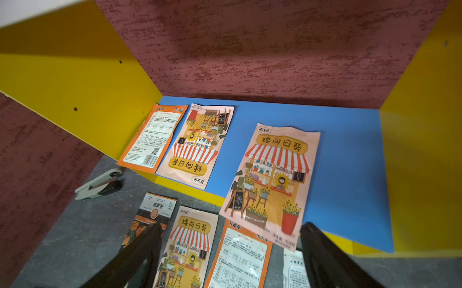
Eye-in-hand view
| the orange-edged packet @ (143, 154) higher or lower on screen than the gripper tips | higher |
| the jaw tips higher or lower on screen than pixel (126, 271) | higher |
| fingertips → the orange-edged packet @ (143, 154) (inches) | 12.7 |
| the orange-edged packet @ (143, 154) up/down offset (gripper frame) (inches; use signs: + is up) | -3.8 |
